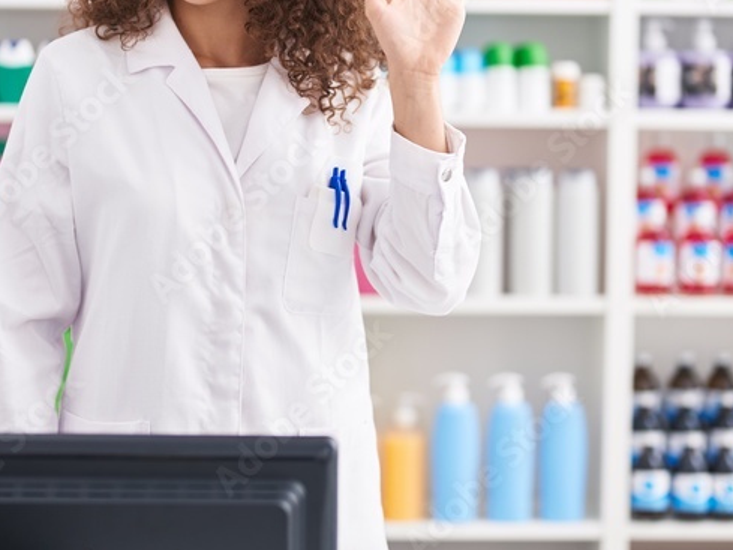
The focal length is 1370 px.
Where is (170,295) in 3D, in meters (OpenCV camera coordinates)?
(-0.24, 0.03, 1.71)

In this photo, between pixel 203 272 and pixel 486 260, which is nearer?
pixel 203 272

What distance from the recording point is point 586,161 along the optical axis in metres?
3.32

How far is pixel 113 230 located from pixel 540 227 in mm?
1597

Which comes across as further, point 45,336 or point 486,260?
point 486,260

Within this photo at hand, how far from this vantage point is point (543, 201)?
314 cm

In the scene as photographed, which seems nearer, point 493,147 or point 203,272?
point 203,272

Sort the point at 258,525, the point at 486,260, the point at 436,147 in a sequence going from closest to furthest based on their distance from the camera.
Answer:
the point at 258,525
the point at 436,147
the point at 486,260

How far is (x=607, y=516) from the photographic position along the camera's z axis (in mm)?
3152

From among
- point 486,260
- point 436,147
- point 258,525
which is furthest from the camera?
point 486,260

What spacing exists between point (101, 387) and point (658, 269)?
1.70 m

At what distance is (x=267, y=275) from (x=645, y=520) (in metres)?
1.73

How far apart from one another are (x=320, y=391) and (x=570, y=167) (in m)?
1.75

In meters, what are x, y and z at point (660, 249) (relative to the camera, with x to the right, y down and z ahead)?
(0.67, -0.06, 3.12)

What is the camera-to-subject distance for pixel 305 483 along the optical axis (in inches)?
45.6

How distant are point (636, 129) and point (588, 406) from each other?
27.8 inches

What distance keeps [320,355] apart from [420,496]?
1530 millimetres

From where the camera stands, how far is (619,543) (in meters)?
3.16

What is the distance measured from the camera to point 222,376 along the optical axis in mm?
1728

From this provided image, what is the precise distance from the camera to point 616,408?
124 inches

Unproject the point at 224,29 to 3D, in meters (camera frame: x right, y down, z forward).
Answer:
(-0.19, -0.33, 1.81)

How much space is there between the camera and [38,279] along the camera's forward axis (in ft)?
5.81

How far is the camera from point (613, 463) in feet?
10.3
